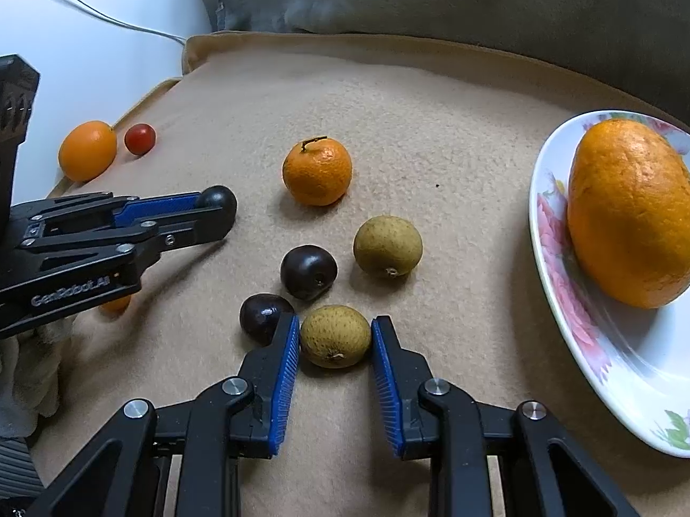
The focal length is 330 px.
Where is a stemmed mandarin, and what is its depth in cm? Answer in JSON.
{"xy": [317, 171], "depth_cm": 15.7}
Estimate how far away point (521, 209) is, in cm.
14.1
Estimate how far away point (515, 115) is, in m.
0.175
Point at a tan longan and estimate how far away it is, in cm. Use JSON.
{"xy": [335, 335], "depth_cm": 11.2}
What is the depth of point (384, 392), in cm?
8.7
